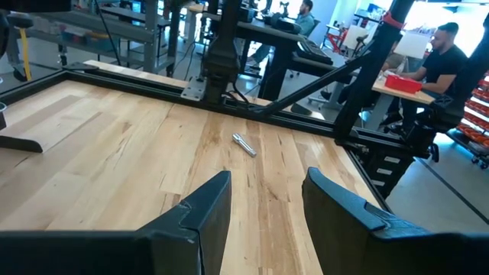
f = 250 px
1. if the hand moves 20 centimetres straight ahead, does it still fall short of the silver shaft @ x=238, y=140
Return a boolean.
true
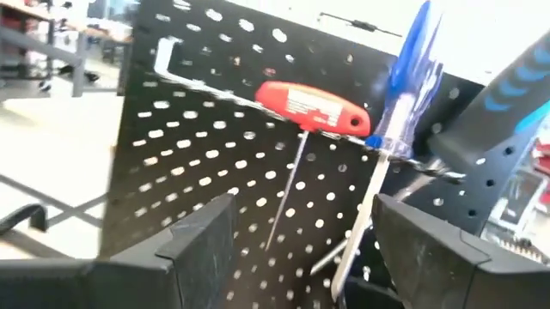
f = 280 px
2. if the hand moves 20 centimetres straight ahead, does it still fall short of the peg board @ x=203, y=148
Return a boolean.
false
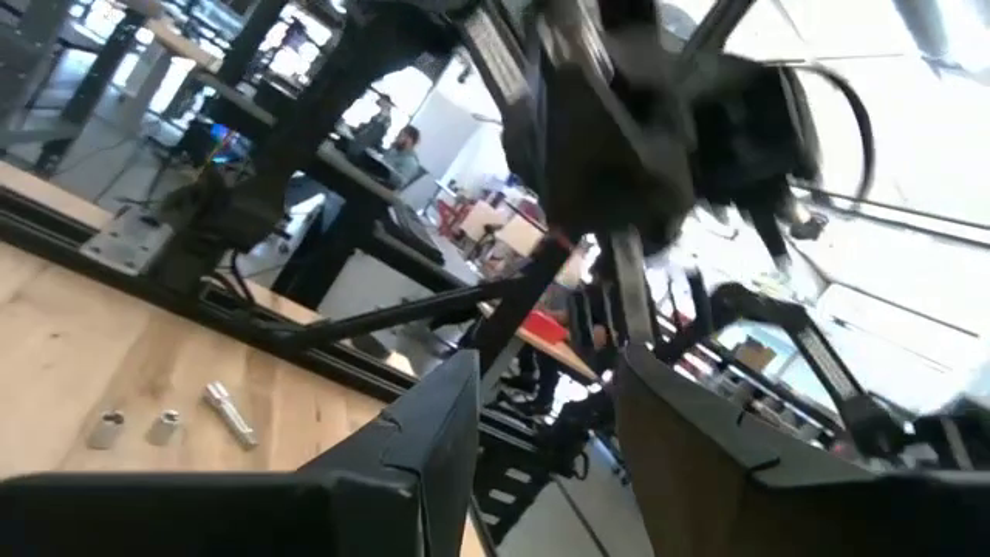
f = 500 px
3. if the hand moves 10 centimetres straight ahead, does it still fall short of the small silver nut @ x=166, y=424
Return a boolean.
true
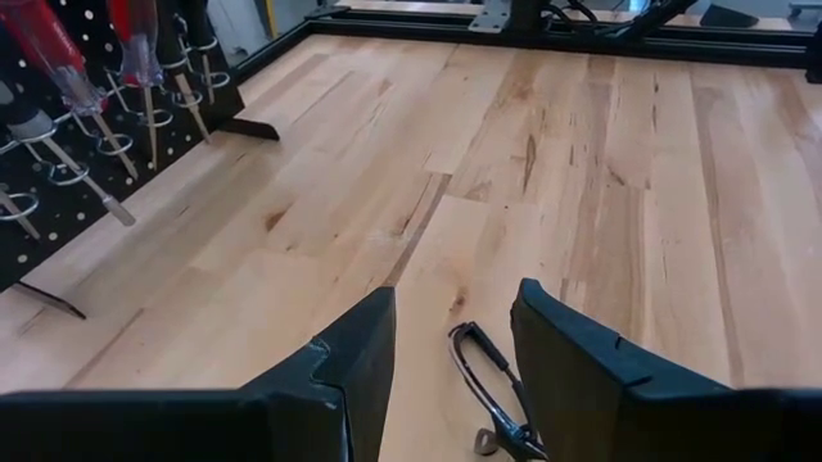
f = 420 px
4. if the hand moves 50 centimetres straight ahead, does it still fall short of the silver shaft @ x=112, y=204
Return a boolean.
false
